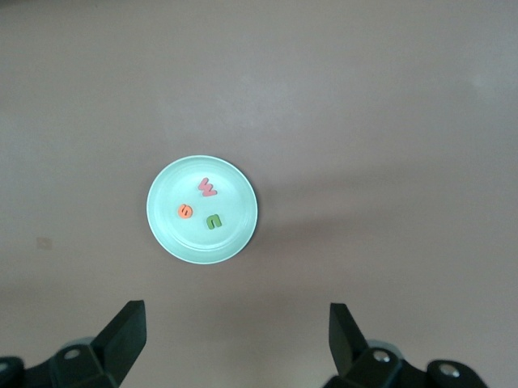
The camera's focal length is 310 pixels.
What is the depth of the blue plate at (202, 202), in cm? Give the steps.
True size ~ 19.8 cm
Edge pixels: (146, 209), (256, 209)
Apparent size = 256 - 146 = 110 px
Distance = focal length * true size / apparent size = 310 * 19.8 / 110 = 55.8 cm
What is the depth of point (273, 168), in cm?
56.4
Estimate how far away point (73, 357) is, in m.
0.100
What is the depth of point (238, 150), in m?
0.562
